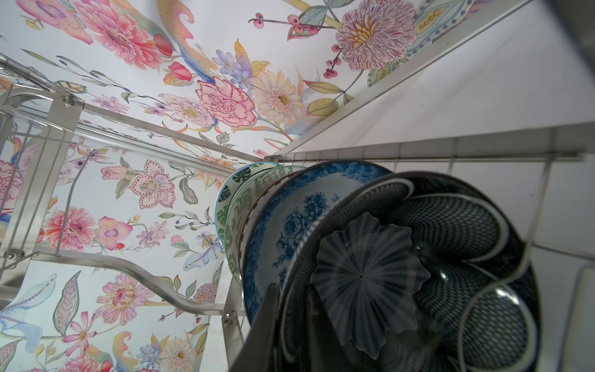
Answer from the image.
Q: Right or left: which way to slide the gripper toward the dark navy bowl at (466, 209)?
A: Right
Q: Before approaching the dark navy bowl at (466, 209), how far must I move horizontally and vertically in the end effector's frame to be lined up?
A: 0.080 m right, then 0.034 m up
